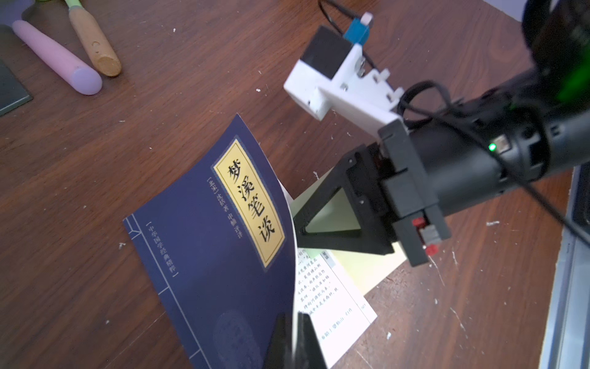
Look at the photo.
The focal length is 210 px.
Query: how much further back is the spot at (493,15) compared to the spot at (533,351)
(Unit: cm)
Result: 19.3 cm.
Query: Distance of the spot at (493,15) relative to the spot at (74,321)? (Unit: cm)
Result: 69.8 cm.
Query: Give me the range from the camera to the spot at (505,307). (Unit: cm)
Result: 19.8 cm.
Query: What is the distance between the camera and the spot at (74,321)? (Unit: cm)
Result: 15.0 cm.
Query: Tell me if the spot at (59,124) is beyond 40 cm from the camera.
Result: No.
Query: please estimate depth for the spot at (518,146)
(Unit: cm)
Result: 11.0 cm.
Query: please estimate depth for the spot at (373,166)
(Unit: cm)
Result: 13.6 cm.
